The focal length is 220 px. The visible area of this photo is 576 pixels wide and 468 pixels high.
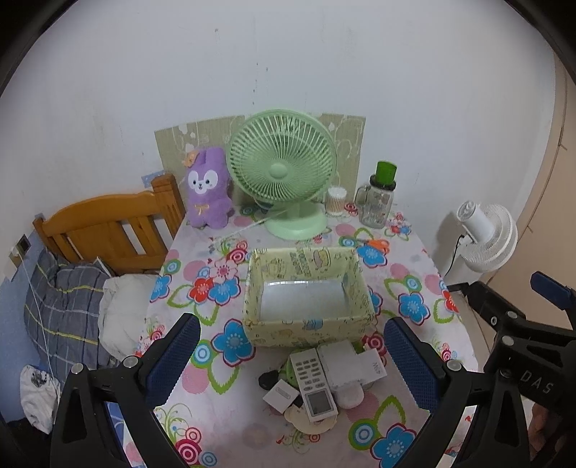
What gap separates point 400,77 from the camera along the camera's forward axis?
406 mm

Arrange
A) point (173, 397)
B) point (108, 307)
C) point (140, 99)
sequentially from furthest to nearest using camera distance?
point (108, 307)
point (140, 99)
point (173, 397)

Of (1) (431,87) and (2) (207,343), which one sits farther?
(1) (431,87)

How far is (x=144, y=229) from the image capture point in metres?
0.671

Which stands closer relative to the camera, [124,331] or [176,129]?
[124,331]

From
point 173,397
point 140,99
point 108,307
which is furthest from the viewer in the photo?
point 108,307

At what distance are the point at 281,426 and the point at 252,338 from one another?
157 millimetres

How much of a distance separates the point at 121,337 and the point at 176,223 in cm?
40.5

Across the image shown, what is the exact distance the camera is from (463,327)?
36.3 centimetres

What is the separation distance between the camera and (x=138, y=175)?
0.560 meters

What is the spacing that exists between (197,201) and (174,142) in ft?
0.646

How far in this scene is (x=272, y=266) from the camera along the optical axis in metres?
0.427

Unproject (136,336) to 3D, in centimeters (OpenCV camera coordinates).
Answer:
(-38.1, 20.9, 42.1)

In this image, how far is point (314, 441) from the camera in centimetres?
24.7

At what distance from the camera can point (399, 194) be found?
691 millimetres

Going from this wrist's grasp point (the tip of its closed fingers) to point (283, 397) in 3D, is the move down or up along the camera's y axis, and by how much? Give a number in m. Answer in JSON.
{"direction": "down", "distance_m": 0.187}

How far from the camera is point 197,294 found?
448mm

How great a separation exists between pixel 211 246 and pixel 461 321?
2.118 ft

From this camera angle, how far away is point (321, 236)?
1.888 ft

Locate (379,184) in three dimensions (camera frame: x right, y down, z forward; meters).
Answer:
(0.224, -0.169, 0.508)

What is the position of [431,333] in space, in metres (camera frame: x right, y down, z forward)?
(0.290, 0.167, 0.366)

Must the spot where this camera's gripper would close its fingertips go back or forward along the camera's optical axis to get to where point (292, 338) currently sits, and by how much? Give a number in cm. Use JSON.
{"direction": "forward", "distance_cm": 20.2}

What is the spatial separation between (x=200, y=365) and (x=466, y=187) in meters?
1.041

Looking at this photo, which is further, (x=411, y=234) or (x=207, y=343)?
(x=411, y=234)

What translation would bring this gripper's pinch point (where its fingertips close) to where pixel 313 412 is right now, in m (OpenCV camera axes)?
(0.034, 0.201, 0.132)

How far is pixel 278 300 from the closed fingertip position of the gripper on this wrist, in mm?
307

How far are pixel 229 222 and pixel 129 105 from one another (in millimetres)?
489
